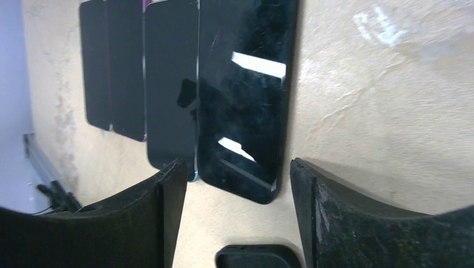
gap between jaw tips and the black phone case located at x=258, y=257? Answer in m. Answer in JSON.
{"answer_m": 0.080}

